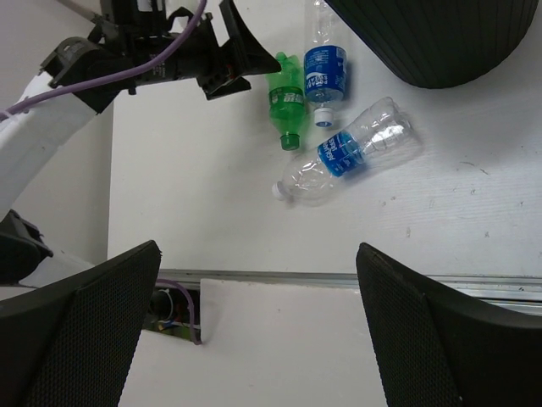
Estimate, in the real 3D scene, the distance from the bottles at (347, 153) to the bin at (440, 35). (in inches) Roughly is fine.
about 7in
Estimate, in the real 3D scene, the distance from the spot at (511, 155) to the spot at (15, 82). (in inches) Roughly is fine.
about 40in
Estimate, in the real 3D scene, the distance from the spot at (127, 370) to the spot at (156, 164). (in inches) Roughly is fine.
about 29in
Estimate, in the real 3D scene, the distance from the spot at (509, 173) to the spot at (240, 276). (in inches) Roughly is fine.
about 18in
Is the spot at (127, 370) nearer to the point the photo was taken from than the bin at (440, 35)?
yep
I want to know how far the bottles at (347, 153) is from the camera. (in inches) Roughly is fine.
about 18in
Tell me by how much the spot at (156, 164) is farther from the camera than the spot at (511, 155). (in inches) Roughly is fine.
about 16in
